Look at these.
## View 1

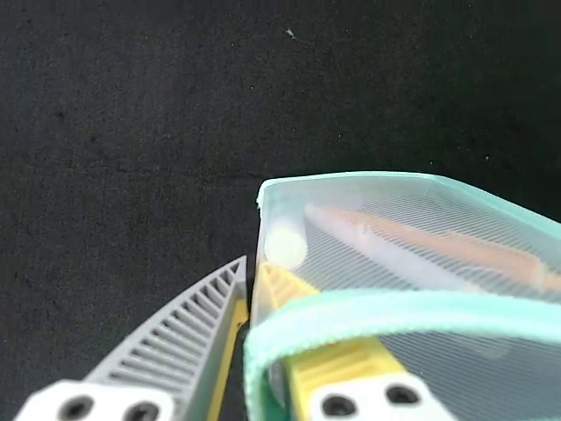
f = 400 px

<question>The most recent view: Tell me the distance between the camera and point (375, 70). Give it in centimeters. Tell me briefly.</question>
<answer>Approximately 24.6 cm.</answer>
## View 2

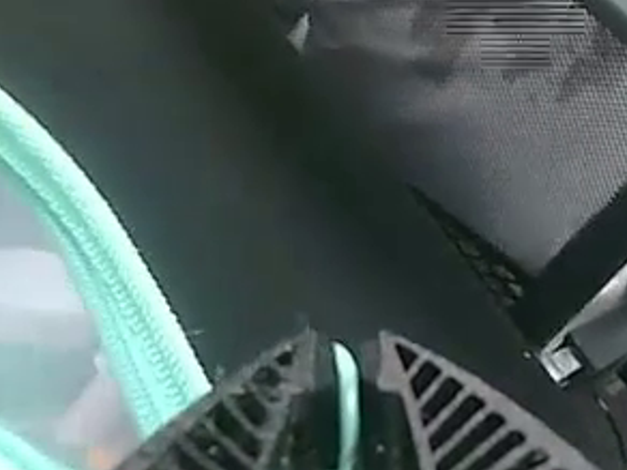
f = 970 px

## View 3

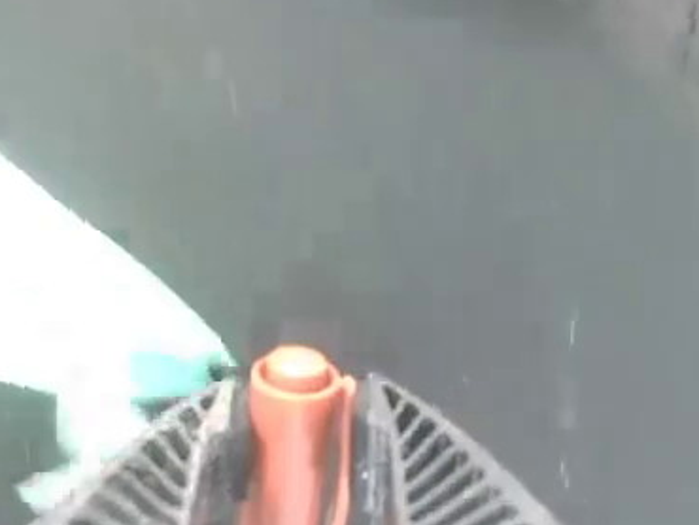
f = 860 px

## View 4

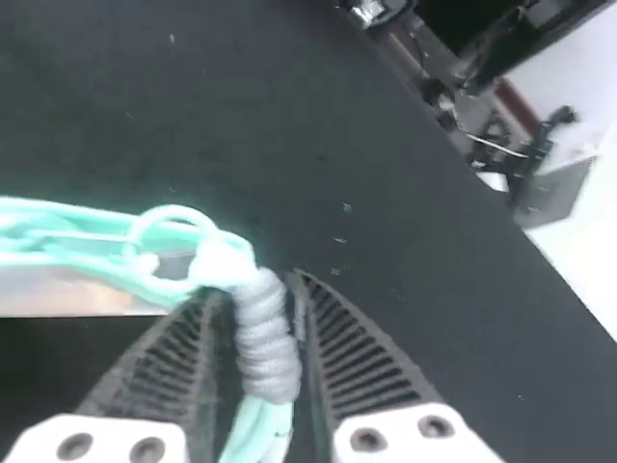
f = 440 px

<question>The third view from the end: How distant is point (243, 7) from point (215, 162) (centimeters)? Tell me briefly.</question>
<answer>Somewhere around 16.0 cm.</answer>
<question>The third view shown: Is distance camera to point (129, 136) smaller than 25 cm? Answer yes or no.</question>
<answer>no</answer>
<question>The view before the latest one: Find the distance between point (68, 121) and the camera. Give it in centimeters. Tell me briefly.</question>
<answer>Close to 38.5 cm.</answer>
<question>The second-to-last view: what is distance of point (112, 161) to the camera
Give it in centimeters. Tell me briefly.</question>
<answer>Around 38.2 cm.</answer>
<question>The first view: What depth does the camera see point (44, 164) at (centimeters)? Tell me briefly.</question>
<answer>Roughly 25.0 cm from the viewpoint.</answer>
